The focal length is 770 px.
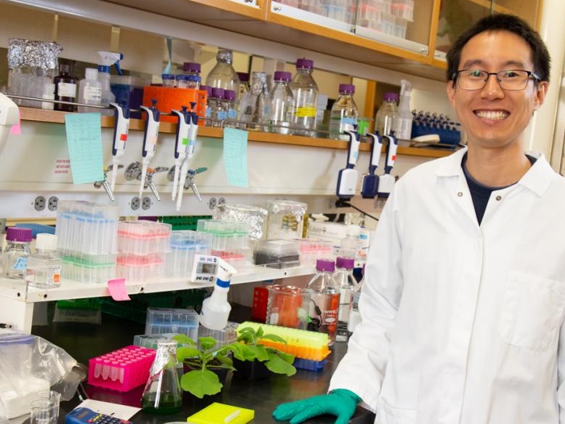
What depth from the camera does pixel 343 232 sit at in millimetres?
2787

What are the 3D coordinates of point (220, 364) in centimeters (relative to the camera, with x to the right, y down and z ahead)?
(-14, 35, 176)

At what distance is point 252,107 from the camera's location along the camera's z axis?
8.58ft

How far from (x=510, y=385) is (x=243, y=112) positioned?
1.38 metres

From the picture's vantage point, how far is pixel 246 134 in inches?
95.0

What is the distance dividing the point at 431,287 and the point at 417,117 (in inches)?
69.5

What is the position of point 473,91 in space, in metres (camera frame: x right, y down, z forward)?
(0.40, -0.25, 1.61)

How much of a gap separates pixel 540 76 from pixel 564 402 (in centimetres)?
69

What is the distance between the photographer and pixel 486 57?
1620 millimetres

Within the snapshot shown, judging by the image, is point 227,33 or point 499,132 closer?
point 499,132

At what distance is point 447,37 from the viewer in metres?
3.09

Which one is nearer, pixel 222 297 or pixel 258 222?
pixel 222 297

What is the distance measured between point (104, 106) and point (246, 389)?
0.84 m

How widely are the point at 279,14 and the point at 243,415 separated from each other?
1.20 meters

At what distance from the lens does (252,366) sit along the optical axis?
6.00ft

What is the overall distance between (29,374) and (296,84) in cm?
152

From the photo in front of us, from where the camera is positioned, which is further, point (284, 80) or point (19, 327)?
point (284, 80)

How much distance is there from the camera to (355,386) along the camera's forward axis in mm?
1727

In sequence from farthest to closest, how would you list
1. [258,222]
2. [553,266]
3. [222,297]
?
[258,222] > [222,297] > [553,266]

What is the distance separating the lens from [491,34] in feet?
5.36

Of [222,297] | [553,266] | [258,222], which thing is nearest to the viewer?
[553,266]

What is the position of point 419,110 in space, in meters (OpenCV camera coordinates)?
(0.60, -0.44, 3.37)

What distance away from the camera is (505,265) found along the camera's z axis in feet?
5.15
